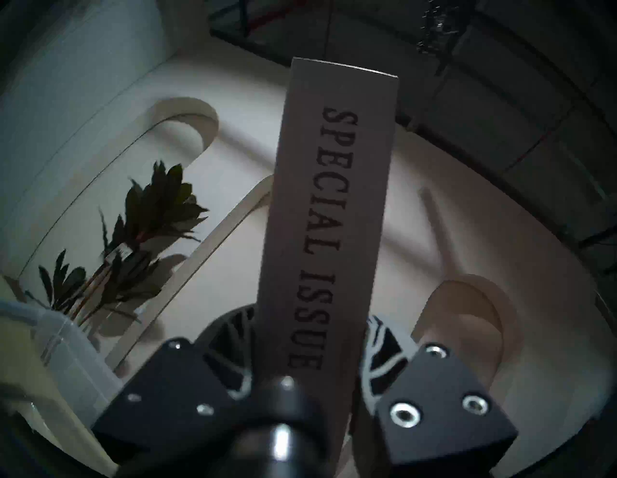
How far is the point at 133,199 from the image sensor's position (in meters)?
1.11

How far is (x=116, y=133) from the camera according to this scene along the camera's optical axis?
1.64 m

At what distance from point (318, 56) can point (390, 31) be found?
1.22 metres

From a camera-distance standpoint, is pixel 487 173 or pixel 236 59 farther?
pixel 236 59

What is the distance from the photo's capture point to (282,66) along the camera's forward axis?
2004 mm

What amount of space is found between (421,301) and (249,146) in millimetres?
1528

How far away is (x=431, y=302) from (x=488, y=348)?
53.7cm

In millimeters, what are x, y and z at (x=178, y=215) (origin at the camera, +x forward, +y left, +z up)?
(1180, 660, 122)

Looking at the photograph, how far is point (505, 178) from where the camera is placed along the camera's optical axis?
1687 millimetres

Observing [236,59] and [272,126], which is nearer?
[272,126]

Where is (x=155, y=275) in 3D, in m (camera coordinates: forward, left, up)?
(1.276, 0.860, -0.210)

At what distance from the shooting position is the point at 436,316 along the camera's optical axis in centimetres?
149.2

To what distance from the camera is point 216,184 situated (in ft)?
4.97

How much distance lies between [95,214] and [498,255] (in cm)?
296.6

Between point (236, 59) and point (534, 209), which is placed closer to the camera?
point (534, 209)

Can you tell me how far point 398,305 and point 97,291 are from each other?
5.645 ft

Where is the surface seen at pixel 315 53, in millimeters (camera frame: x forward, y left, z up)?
(3488, -167, 3026)

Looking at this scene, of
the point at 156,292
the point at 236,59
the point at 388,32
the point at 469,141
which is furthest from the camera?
the point at 469,141

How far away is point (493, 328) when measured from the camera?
147.3 cm

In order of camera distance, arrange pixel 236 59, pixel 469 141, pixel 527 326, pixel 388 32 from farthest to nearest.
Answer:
pixel 469 141 → pixel 388 32 → pixel 236 59 → pixel 527 326

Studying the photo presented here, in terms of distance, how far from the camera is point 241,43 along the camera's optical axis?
206.3 cm

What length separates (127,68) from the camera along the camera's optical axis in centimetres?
163.9

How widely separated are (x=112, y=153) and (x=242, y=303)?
1669 mm
